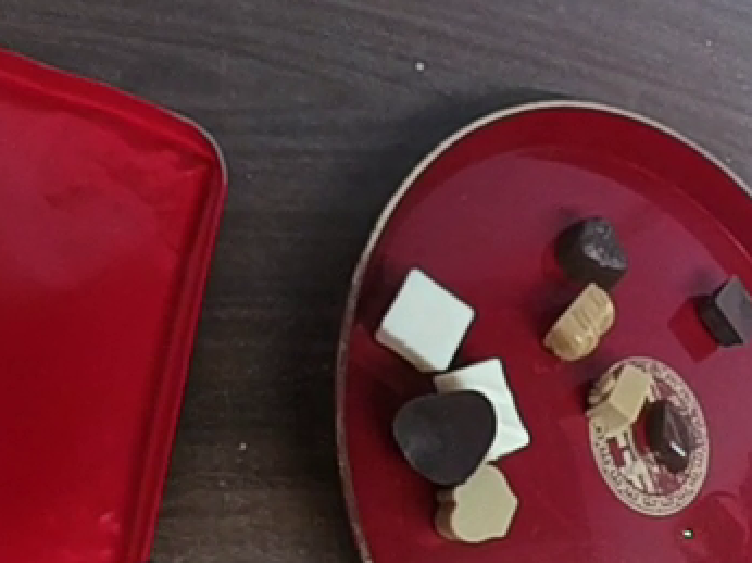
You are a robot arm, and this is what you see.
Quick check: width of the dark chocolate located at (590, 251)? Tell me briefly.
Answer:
Something like 1.1 in.
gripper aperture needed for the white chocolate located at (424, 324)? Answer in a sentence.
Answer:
I'd say 1.1 in.
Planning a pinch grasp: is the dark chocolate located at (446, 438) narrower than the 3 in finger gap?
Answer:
yep
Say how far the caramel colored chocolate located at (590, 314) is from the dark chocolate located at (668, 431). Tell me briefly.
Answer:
Best guess: 2.5 in.
